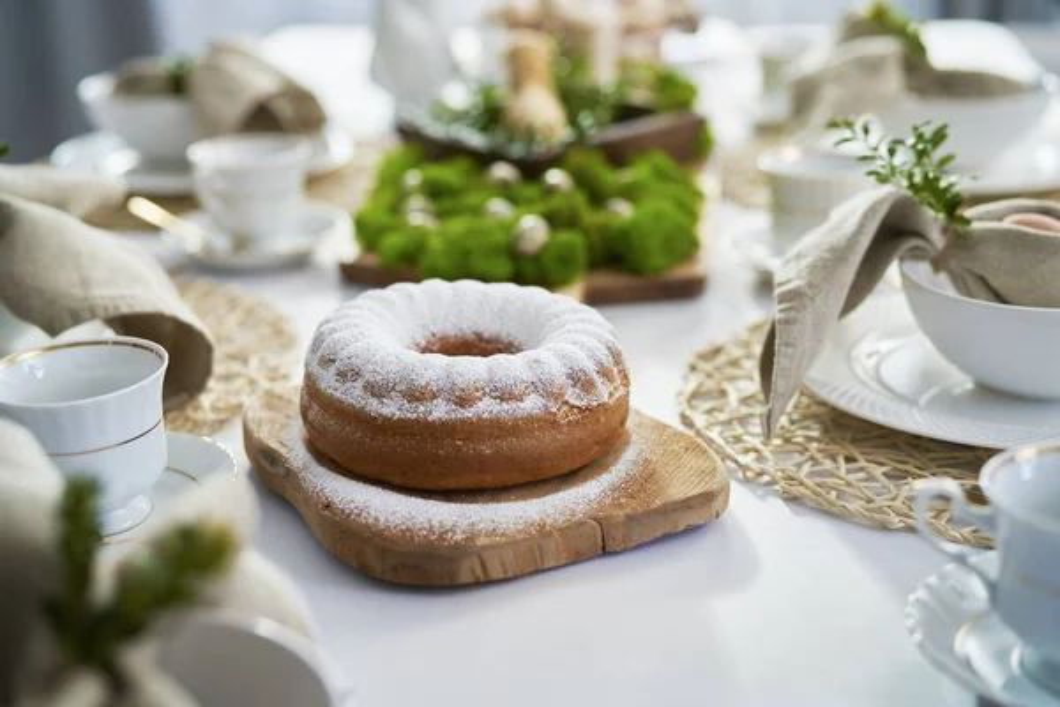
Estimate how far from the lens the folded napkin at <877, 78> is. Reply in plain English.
The camera is separated from the folded napkin at <877, 78> by 155 centimetres.
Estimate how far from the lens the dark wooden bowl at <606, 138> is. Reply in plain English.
The camera is separated from the dark wooden bowl at <606, 138> by 158 centimetres.
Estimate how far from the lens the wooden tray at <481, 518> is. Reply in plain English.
The camera is separated from the wooden tray at <481, 518> by 101 centimetres.
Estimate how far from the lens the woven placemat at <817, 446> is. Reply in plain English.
The camera is separated from the woven placemat at <817, 446> by 112 centimetres.
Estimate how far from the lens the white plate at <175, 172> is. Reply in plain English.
The camera is separated from the white plate at <175, 172> by 165 centimetres.
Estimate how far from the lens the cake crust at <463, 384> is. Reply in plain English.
The camera is separated from the cake crust at <463, 384> by 102 centimetres.
